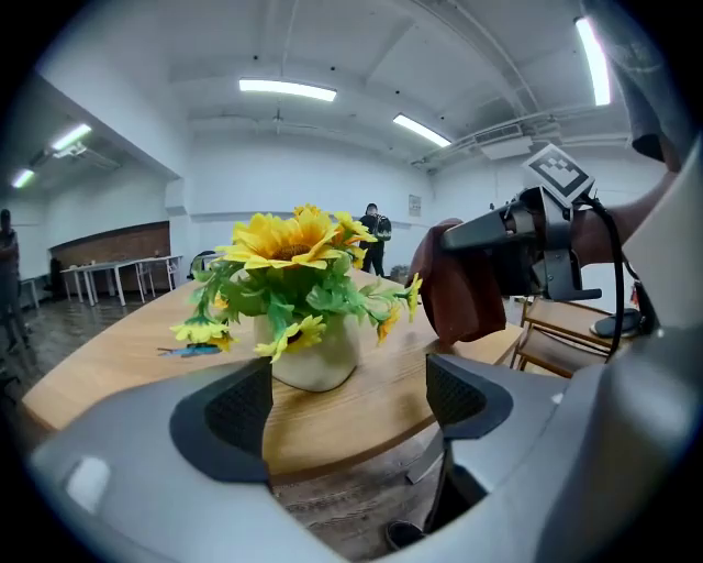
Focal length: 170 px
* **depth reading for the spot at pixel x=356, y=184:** 3.30 meters
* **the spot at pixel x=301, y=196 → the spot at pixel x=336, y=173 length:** 0.89 meters
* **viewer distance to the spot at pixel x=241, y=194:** 2.53 meters
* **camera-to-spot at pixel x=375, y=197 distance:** 3.53 meters
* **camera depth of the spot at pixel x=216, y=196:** 2.35 meters
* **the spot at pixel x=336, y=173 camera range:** 3.09 meters
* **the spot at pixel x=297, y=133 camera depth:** 2.57 meters
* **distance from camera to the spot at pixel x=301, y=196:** 2.97 meters
